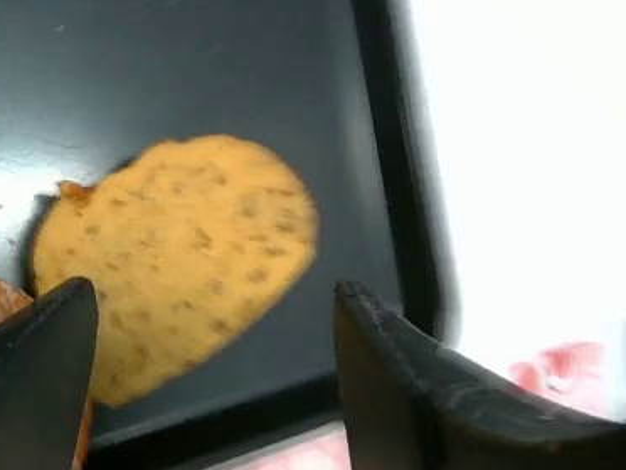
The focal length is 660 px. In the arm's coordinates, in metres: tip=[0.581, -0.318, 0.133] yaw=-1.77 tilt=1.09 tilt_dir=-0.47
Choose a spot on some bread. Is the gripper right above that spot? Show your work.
Bread: at (194, 238)
Where the gripper would land: (106, 300)
Offset right in the image ≈ 0.031 m
Offset up in the image ≈ 0.023 m
Image right, in the arm's axes = (cos(yaw), sin(yaw)) = (cos(-1.77), sin(-1.77)) = (-0.198, -0.980)
Image up, in the arm's axes = (-sin(yaw), cos(yaw)) = (0.980, -0.198)
Move = offset right * image right + offset up * image up = 0.031 * (-0.198, -0.980) + 0.023 * (0.980, -0.198) = (0.016, -0.035) m
Target = tip + move = (0.581, -0.318) + (0.016, -0.035) = (0.597, -0.353) m
Length of the move = sqrt(0.016^2 + (-0.035)^2) = 0.038 m
Lined up (within 0.02 m)? 0.038 >= 0.02, so no
